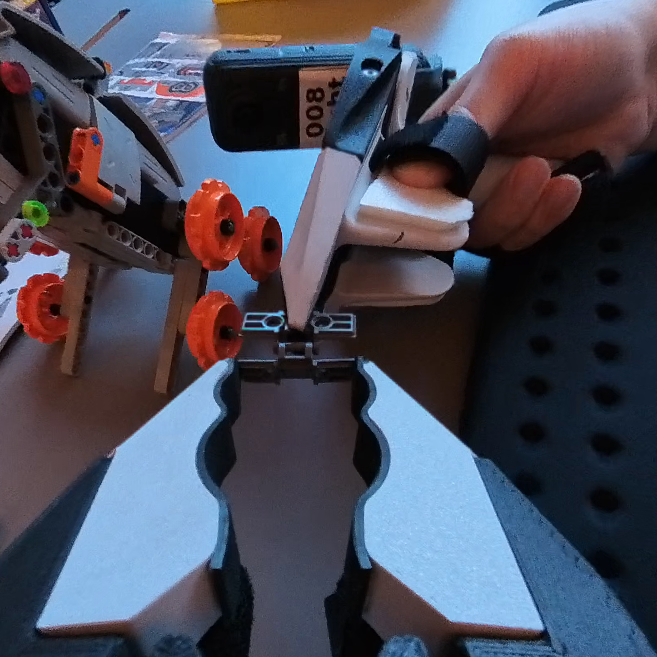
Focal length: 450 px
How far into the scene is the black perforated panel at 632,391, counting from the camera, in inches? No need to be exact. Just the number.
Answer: 7
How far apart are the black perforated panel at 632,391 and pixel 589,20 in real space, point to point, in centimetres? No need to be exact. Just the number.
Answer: 14
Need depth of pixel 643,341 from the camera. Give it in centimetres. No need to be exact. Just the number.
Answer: 19
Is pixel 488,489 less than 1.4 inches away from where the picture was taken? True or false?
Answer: false
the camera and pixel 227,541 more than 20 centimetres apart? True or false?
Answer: false
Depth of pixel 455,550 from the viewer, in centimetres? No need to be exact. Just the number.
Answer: 7
